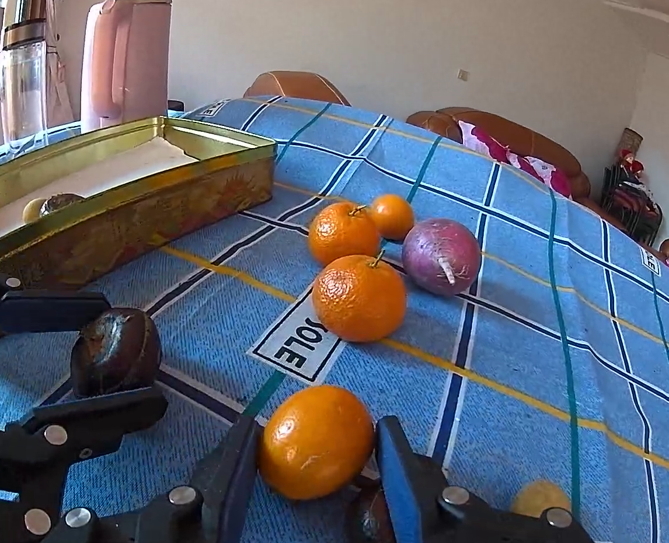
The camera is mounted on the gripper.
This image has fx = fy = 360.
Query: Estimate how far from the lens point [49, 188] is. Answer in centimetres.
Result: ~27.0 cm
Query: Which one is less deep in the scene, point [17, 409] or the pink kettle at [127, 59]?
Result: point [17, 409]
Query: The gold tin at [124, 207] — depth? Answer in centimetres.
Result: ~18.5 cm
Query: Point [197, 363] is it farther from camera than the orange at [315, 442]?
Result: yes
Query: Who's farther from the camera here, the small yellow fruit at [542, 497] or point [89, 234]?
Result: point [89, 234]
